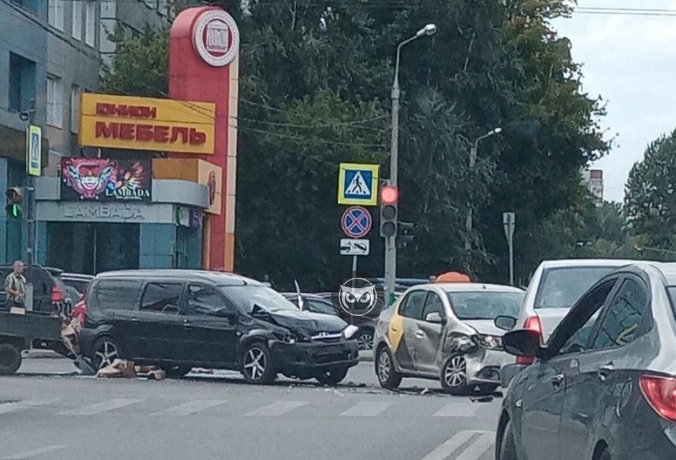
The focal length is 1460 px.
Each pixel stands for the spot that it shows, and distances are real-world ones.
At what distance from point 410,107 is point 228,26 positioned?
971 cm

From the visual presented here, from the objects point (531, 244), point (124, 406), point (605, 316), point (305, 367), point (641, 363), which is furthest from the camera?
point (531, 244)

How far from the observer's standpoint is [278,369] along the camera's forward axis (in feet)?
70.7

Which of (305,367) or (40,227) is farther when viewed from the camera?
(40,227)

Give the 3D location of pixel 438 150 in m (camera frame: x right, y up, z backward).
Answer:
(3.39, 2.66, -49.41)

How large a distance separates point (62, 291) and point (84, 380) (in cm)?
641

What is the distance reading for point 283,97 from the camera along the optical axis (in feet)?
161

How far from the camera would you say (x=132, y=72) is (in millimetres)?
49531

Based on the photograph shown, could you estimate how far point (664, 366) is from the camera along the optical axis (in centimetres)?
605

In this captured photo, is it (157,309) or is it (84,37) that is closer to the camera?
(157,309)

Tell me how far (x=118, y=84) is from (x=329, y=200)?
8.39m

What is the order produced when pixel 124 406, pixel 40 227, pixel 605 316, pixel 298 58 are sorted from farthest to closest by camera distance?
1. pixel 298 58
2. pixel 40 227
3. pixel 124 406
4. pixel 605 316

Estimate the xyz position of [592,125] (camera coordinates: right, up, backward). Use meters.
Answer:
(10.37, 4.28, -59.78)

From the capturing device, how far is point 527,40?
5953cm

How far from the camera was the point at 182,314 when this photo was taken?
73.9 feet

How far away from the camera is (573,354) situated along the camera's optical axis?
774 centimetres

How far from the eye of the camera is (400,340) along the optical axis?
21.1 m

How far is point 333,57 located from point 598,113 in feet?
53.0

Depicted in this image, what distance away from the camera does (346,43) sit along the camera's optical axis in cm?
4981

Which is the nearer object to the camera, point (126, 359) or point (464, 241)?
point (126, 359)

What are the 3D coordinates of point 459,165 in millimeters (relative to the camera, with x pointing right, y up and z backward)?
(4139, 2211, -49938)

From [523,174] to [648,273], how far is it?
168 feet

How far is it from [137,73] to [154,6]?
1025 centimetres
